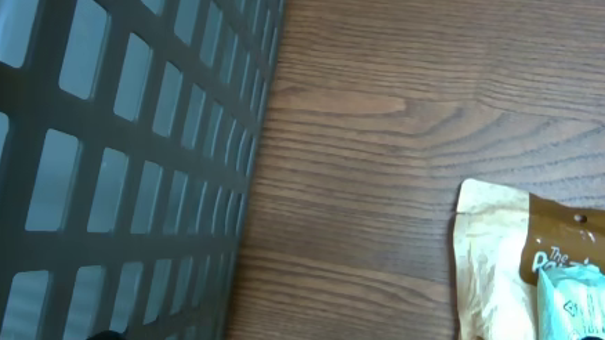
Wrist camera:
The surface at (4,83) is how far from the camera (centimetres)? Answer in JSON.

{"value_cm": 10.1}

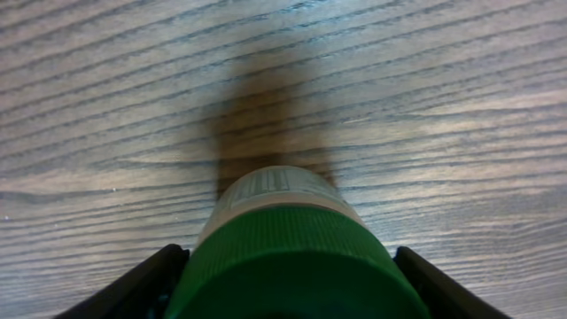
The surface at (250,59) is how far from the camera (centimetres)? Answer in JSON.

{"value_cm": 12.6}

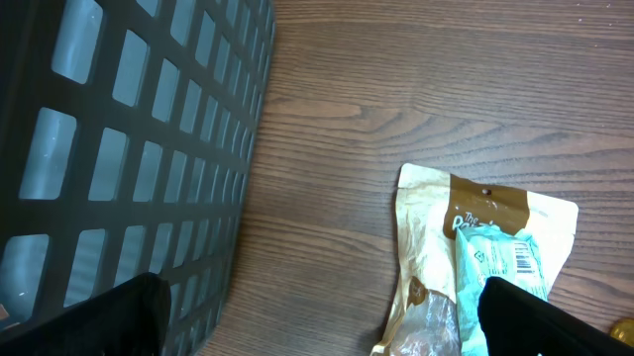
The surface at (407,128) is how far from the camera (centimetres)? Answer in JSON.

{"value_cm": 30.9}

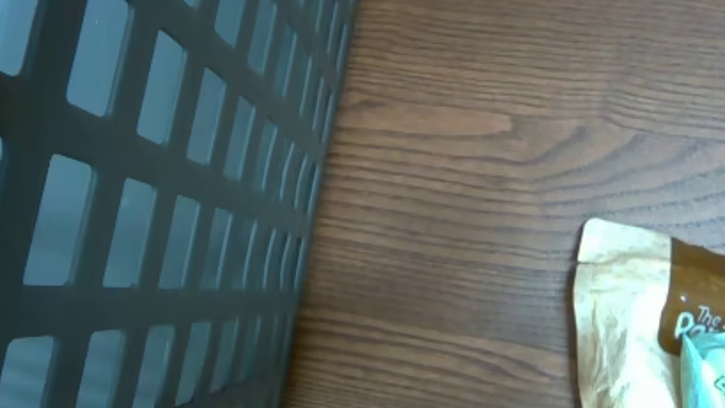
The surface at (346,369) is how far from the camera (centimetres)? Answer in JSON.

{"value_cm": 31.6}

